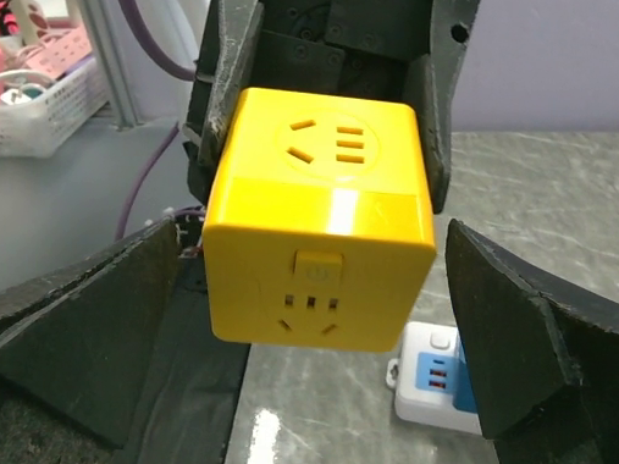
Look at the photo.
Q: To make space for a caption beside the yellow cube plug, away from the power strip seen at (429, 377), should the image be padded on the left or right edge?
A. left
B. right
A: A. left
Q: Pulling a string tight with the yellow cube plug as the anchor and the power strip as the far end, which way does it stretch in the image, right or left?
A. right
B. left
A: A. right
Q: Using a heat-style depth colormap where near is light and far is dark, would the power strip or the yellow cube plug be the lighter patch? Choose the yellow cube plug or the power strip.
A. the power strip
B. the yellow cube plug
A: B. the yellow cube plug
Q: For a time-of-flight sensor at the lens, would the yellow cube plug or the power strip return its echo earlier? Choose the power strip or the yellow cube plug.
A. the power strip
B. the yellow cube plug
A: B. the yellow cube plug
